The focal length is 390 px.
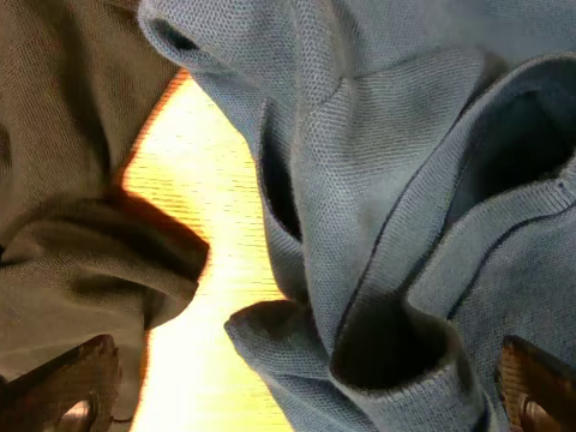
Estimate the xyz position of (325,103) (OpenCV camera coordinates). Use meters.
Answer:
(0.009, -0.027, 0.094)

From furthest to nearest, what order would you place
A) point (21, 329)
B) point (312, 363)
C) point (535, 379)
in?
point (21, 329), point (312, 363), point (535, 379)

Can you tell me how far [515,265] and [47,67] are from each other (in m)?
0.186

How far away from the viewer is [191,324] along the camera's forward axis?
0.208 metres

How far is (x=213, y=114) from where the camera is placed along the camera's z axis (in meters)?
0.166

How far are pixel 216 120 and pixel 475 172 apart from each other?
0.353 ft

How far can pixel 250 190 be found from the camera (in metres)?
0.179

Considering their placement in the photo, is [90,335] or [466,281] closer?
[466,281]

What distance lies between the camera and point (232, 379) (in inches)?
8.80

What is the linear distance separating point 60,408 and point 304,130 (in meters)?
0.077

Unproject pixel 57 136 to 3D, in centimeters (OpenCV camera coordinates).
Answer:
(-8.5, -2.9, 14.8)

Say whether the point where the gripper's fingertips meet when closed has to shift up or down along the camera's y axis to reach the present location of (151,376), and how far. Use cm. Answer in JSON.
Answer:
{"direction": "down", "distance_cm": 5.6}

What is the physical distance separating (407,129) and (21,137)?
135 mm

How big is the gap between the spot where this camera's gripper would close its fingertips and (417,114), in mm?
75

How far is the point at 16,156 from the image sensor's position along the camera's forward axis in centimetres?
14.9

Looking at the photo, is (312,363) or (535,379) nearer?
(535,379)

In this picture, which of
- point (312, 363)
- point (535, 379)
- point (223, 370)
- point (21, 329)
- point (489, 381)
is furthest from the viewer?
point (223, 370)

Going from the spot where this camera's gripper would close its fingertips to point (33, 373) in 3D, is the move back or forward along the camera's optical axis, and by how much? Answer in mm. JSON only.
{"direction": "back", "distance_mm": 21}

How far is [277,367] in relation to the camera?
0.121m

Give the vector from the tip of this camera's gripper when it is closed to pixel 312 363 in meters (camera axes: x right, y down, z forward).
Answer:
(0.003, 0.012, 0.026)

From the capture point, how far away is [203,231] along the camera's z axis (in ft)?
0.614

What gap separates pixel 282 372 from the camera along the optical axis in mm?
122

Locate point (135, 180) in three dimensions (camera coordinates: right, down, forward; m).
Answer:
(-0.068, -0.016, 0.177)

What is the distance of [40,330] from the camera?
0.164 metres

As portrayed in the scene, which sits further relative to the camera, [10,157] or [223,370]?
[223,370]

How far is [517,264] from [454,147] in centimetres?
5.6

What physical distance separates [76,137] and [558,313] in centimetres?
19.9
